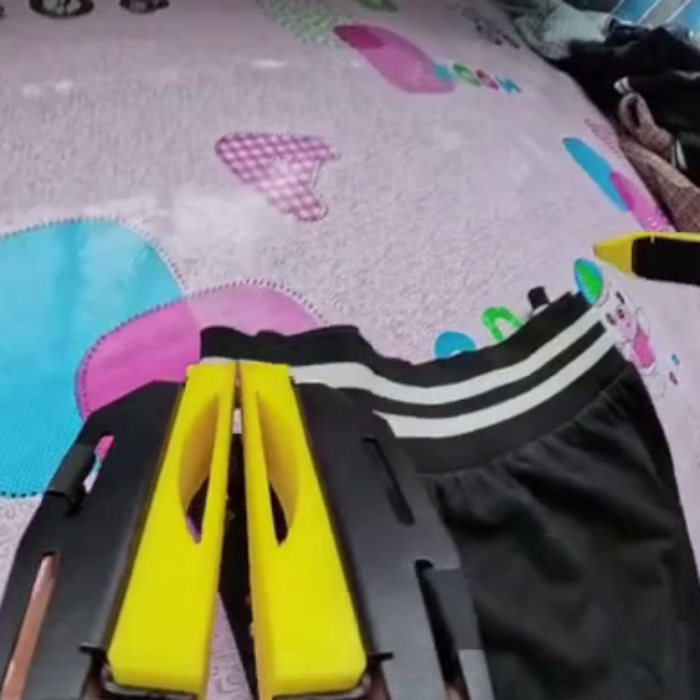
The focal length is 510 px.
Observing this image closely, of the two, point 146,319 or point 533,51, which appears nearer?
point 146,319

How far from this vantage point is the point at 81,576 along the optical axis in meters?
0.064

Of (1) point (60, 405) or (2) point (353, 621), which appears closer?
(2) point (353, 621)

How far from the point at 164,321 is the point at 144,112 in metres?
0.182

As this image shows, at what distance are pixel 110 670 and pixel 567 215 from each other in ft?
2.033

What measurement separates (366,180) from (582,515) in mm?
290

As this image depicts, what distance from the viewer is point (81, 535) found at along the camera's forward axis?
0.229 ft

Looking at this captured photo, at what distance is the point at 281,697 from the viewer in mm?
58

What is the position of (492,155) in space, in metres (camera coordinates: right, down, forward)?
(0.165, -0.213, 0.543)

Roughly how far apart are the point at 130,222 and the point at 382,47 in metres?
0.455

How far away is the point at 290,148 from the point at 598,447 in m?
0.311

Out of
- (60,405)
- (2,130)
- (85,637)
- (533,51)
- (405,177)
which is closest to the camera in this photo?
(85,637)

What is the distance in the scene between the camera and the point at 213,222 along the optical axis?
302 mm

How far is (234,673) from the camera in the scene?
18.8 cm

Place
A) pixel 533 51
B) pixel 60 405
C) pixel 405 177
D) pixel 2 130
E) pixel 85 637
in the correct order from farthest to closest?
pixel 533 51
pixel 405 177
pixel 2 130
pixel 60 405
pixel 85 637

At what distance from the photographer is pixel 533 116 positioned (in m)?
0.696

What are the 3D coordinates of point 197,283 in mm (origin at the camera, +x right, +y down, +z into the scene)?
(-85, -39, 275)

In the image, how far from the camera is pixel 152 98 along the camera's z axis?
0.338 meters

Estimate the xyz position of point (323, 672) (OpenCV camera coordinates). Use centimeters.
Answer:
(-0.2, 4.3, 6.0)

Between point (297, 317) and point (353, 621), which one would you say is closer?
point (353, 621)

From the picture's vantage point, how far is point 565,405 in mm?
338

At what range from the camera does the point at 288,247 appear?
32.2 centimetres
